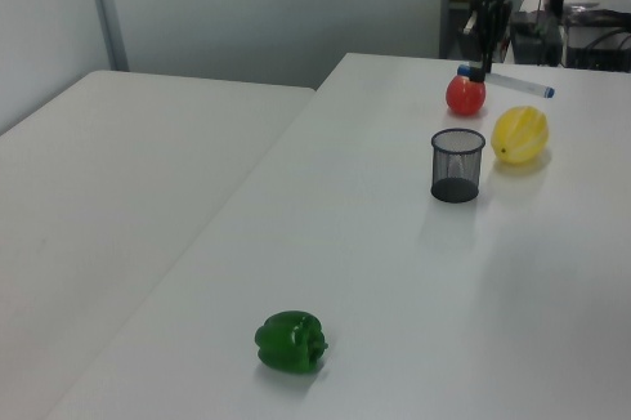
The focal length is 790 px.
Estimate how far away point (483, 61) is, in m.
1.114
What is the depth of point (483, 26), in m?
1.067
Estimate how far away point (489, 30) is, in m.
1.076
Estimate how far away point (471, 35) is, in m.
1.049
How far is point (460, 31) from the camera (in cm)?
105.5
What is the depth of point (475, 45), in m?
1.064
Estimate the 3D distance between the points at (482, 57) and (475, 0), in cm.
8.7
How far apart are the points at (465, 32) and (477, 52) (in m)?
0.037
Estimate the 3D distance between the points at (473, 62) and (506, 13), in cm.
8.6
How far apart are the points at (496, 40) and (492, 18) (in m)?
0.060
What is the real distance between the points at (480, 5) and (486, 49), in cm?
7.2
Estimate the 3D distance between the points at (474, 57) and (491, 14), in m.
0.059
